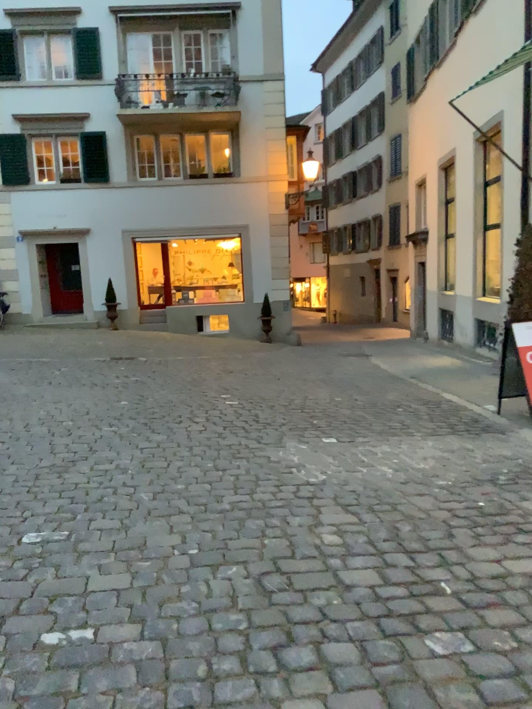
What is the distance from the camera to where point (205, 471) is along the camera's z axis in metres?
4.09

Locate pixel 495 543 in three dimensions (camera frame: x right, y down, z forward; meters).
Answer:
(1.18, 1.00, 2.99)

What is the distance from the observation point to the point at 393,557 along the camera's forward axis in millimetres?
2809

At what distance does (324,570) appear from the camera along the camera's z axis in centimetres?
265

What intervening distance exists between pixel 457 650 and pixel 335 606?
485mm

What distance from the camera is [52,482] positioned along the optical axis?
150 inches

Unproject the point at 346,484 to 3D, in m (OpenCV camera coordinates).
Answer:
(0.54, 0.91, 3.85)

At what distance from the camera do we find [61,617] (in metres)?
2.27

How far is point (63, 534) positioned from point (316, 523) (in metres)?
1.33

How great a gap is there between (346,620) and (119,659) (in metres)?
0.85

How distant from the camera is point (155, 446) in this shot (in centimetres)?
468

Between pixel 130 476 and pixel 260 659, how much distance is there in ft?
7.03

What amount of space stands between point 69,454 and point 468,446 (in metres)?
3.18

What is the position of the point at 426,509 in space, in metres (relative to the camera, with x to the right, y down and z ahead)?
(0.95, 0.95, 3.43)

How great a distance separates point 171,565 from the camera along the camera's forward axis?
2.70 m

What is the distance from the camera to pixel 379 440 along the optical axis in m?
4.97

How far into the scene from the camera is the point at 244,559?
9.02 feet
